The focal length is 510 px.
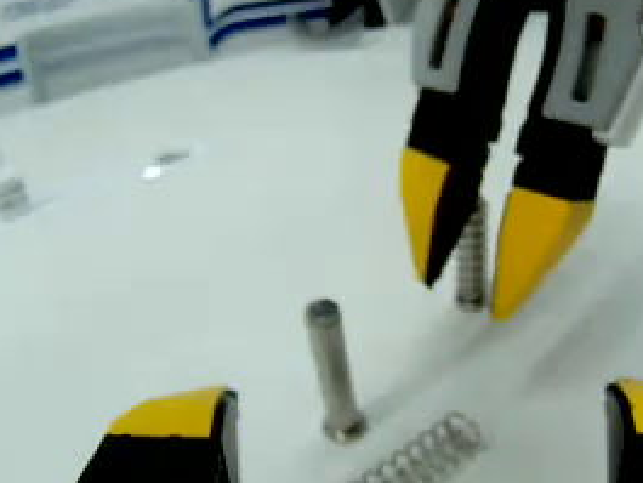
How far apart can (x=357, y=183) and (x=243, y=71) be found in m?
0.591

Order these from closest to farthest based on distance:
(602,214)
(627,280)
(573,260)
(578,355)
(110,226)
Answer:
1. (578,355)
2. (627,280)
3. (573,260)
4. (602,214)
5. (110,226)

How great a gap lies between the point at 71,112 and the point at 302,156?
1.701 ft

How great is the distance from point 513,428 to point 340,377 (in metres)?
0.068

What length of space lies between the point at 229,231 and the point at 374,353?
157mm

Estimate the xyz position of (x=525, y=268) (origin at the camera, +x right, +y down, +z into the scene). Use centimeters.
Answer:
(6.2, 0.9, 14.9)

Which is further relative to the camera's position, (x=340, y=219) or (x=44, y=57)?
(x=44, y=57)

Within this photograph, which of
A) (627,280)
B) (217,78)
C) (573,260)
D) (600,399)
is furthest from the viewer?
(217,78)

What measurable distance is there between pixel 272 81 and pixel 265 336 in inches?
24.24

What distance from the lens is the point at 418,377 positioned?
8.17 inches

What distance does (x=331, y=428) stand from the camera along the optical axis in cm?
18.3

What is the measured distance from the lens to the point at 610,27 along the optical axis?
0.119 meters

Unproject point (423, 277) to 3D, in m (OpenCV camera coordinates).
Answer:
(0.036, 0.013, 0.182)

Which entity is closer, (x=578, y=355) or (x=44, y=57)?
(x=578, y=355)

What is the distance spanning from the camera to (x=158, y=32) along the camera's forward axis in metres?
1.028

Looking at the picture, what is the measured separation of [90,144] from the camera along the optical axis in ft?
1.896

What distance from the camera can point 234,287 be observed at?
0.284 meters

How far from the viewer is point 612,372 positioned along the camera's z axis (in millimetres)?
185

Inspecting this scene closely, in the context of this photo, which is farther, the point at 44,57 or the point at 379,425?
the point at 44,57

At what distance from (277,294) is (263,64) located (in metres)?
0.763

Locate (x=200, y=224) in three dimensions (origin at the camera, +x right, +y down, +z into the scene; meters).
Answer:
(-0.086, -0.010, 0.359)

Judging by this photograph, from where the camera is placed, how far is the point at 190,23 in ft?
3.562

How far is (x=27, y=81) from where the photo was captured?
0.873 meters
